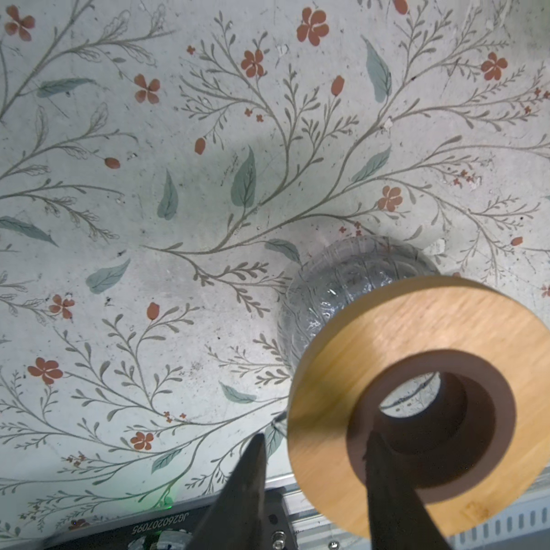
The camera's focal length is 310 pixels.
**Question:** pointing at the label at pixel [160, 528]: required horizontal and vertical move
(a) 12.1 cm to the left and 19.0 cm up (b) 12.1 cm to the left and 19.0 cm down (c) 12.1 cm to the right and 19.0 cm up (d) 12.1 cm to the right and 19.0 cm down
**Answer:** b

**Question:** Suppose you drive the end effector forward by 20 cm. Would you still come up short of the label at pixel [160, 528]?
(a) No (b) Yes
**Answer:** a

